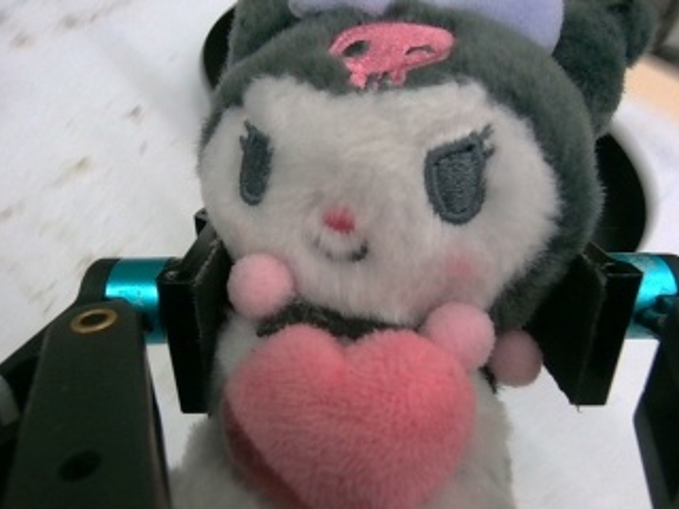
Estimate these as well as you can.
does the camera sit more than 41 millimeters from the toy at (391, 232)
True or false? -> true
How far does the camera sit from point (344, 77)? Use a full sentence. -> The camera sees point (344, 77) at a depth of 73 millimeters.
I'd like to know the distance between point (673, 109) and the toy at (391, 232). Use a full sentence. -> distance from point (673, 109) to the toy at (391, 232) is roughly 366 millimeters
